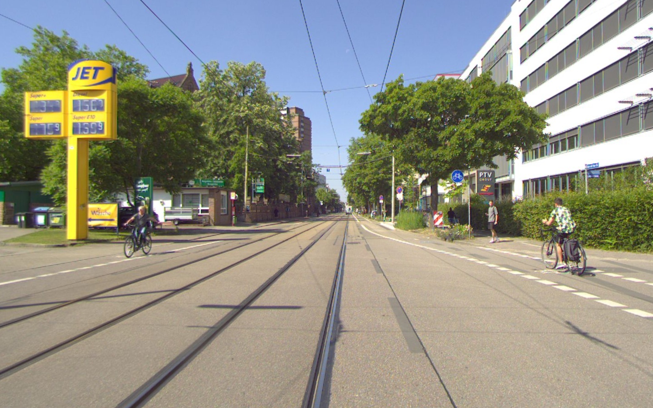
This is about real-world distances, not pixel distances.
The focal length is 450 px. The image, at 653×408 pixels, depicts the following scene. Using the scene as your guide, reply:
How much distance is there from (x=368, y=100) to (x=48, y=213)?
73.0 feet

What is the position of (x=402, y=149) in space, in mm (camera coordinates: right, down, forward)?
(4591, -3155, 26731)

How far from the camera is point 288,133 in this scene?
78405 millimetres

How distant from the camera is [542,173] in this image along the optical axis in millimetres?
37668

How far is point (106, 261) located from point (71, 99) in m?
11.7

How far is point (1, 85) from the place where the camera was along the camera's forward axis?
44097 mm

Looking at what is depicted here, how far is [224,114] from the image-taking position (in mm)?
61469

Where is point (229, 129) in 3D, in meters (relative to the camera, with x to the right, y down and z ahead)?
(-13.02, -9.62, 60.83)

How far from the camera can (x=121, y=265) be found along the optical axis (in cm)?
1111

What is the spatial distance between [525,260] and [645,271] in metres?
2.59

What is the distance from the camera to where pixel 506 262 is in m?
10.6

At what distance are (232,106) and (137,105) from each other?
32852mm

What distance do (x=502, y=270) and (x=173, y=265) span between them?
7.50m

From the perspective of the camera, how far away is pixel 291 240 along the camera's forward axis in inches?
724

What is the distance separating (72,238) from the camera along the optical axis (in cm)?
1976

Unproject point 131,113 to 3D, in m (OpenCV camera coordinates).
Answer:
(-12.89, -5.79, 30.14)

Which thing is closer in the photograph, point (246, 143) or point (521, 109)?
point (521, 109)

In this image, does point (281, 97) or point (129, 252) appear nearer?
point (129, 252)

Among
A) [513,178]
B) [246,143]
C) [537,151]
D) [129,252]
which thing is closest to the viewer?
[129,252]

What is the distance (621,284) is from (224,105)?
59.7 meters

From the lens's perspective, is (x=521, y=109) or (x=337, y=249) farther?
(x=521, y=109)

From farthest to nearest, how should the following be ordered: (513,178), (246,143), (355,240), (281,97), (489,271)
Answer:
1. (281,97)
2. (246,143)
3. (513,178)
4. (355,240)
5. (489,271)

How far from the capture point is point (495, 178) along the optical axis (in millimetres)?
50092
